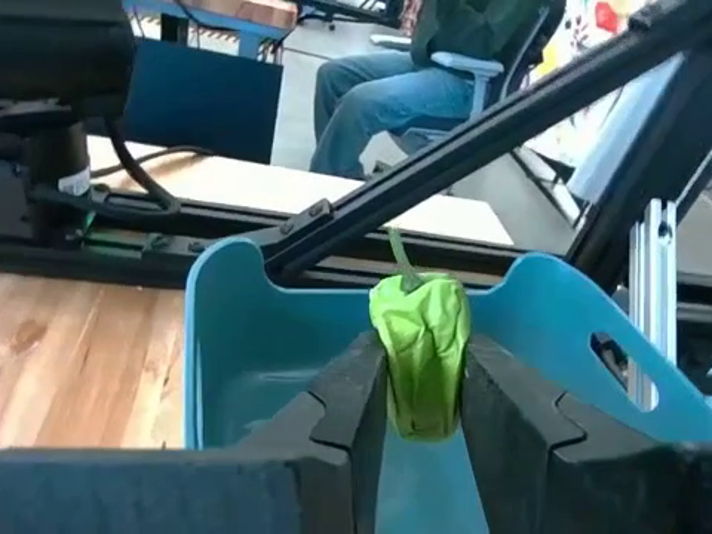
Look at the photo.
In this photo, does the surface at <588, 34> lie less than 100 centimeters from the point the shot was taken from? nope
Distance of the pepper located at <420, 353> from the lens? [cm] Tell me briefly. The depth is 9.5 centimeters.
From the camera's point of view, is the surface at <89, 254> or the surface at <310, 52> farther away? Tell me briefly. That would be the surface at <310, 52>.
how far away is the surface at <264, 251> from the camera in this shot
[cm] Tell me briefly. Approximately 28.3 centimeters.
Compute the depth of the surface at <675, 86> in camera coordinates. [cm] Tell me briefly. It's 25.9 centimeters away.
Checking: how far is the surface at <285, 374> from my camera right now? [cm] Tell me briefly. Its depth is about 24.1 centimeters.
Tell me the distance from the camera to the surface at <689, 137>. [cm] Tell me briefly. About 26.8 centimeters.
